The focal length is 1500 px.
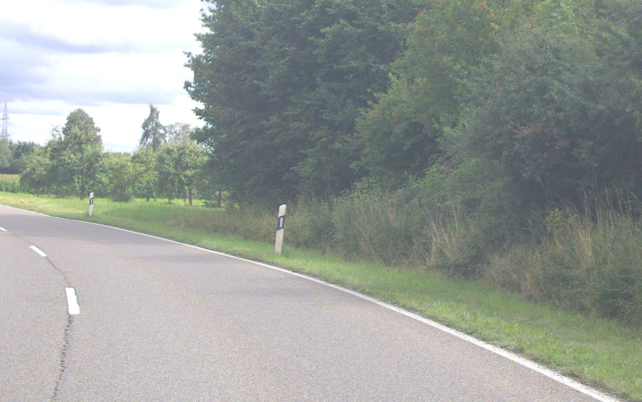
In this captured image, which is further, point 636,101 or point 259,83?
point 259,83

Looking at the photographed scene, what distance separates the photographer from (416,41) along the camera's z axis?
35.2 m

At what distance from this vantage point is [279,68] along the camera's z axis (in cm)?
4044

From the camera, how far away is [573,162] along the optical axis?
19.7 meters

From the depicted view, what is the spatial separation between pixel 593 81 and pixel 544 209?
10.7 ft

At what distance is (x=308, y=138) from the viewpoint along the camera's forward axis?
38.8 metres

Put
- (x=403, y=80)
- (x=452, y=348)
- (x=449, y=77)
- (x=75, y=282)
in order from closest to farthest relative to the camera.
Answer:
(x=452, y=348) → (x=75, y=282) → (x=449, y=77) → (x=403, y=80)

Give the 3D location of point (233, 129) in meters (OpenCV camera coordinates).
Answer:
(-2.70, -2.19, 46.40)

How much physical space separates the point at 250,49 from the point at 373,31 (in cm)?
681

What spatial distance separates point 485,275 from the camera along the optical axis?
22436mm

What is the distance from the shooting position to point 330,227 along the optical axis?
104 feet

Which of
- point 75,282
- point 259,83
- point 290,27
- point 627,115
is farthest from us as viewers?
point 259,83

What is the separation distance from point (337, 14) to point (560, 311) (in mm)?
21530

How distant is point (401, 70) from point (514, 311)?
1721 centimetres

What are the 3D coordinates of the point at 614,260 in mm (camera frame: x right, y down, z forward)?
(3390, 684, 17415)

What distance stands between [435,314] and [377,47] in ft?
63.1

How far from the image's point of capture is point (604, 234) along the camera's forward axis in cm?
1880

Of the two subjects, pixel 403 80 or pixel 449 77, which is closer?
pixel 449 77

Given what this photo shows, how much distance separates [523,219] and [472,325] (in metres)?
6.04

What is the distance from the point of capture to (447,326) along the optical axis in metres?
15.7

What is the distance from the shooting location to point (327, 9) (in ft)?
126

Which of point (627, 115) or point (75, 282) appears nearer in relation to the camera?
point (627, 115)

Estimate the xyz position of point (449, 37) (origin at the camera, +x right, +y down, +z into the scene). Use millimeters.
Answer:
(2520, -3170, 29497)
